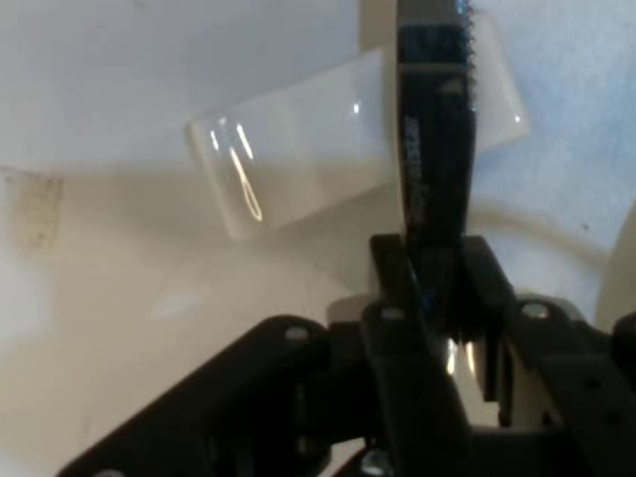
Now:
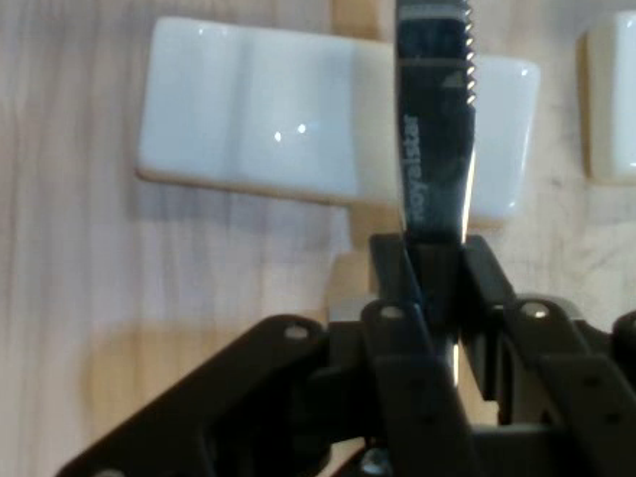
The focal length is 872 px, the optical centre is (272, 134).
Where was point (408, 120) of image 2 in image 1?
moved
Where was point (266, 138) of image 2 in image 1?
out of view
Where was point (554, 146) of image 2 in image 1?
out of view
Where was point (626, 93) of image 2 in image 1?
out of view
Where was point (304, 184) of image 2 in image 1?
out of view
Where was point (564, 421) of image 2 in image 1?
on the gripper
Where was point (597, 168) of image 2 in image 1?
out of view
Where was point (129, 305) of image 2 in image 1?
out of view
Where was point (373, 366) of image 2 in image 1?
on the gripper
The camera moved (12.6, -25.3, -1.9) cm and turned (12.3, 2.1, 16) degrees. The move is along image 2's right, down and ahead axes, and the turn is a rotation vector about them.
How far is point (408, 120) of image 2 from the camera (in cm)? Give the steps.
Match in image 1: it moved, so can't triangulate
Depth: about 16.8 cm
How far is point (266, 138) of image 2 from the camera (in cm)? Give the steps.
Match in image 1: out of view, so can't triangulate
Depth: about 23.4 cm
